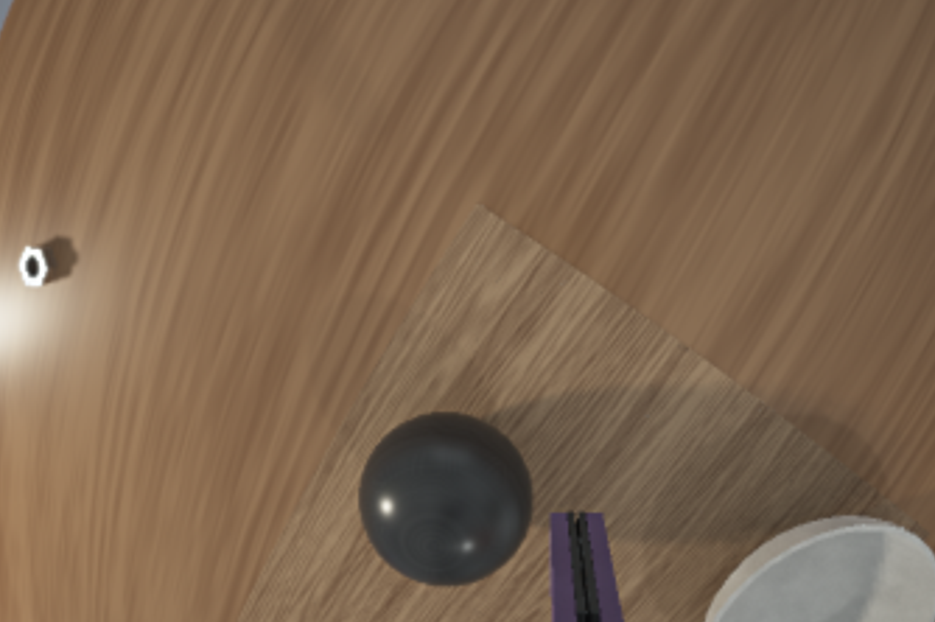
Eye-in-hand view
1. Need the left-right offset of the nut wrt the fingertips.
Left: 27.6 cm
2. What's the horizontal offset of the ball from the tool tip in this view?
Left: 4.1 cm
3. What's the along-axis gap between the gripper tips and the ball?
5.6 cm
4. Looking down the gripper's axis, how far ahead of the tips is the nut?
11.9 cm
